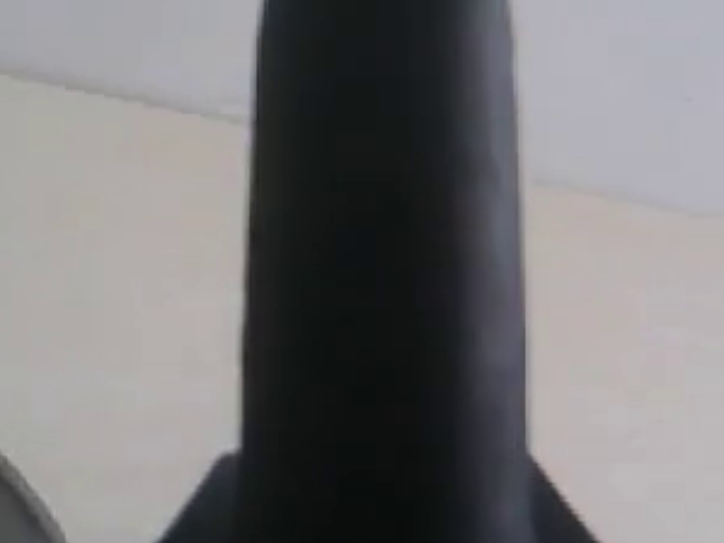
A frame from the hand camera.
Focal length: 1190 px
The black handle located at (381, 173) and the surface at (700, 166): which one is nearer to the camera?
the black handle located at (381, 173)
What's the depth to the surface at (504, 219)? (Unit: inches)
about 3 in
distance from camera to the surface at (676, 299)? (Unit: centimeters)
about 67 cm
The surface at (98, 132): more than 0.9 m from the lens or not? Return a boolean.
false
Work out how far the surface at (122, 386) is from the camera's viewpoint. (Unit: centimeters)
about 43 cm
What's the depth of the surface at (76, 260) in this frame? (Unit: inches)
about 18 in
